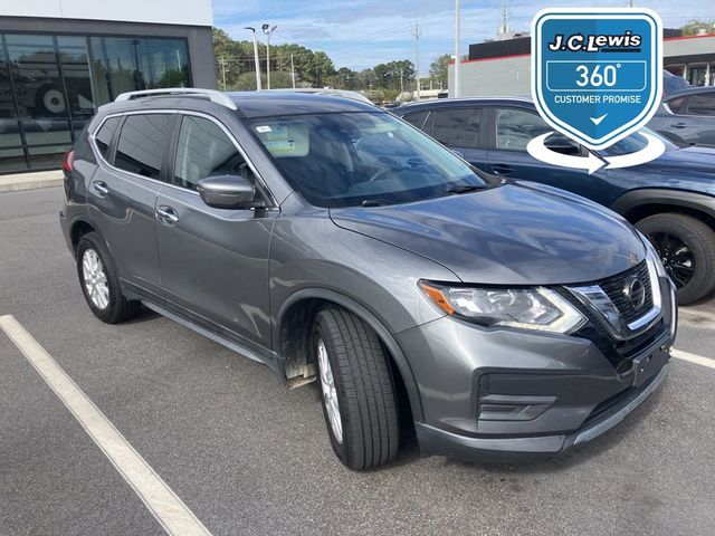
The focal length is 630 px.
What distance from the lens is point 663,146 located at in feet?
17.8

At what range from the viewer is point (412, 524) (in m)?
2.54

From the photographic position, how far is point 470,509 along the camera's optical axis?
2617mm

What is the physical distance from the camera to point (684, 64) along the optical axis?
1645 inches

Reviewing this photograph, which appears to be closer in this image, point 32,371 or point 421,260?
point 421,260

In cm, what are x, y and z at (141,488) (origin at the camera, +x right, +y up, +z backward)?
(-98, -100, -283)

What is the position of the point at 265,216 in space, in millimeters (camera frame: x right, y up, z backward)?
(-461, 260, -3127)

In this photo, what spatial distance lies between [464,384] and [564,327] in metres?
0.45

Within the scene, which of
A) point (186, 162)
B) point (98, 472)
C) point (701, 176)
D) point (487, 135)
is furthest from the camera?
point (487, 135)

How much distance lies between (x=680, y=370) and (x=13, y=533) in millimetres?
3644

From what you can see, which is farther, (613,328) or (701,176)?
(701,176)

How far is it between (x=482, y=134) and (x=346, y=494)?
4.26 m

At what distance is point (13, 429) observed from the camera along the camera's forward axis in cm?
338

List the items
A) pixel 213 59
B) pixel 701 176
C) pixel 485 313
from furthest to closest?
pixel 213 59 > pixel 701 176 > pixel 485 313

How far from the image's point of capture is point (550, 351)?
237cm

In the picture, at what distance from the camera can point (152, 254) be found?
3.99m

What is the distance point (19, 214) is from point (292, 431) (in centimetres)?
942

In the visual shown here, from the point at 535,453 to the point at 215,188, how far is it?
188 centimetres

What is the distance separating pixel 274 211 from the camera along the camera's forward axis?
310 cm

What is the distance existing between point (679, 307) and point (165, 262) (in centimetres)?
392

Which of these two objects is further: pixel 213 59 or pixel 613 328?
pixel 213 59

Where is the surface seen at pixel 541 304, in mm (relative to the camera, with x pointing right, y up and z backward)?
(712, -141, -2424)

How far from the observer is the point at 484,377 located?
236cm
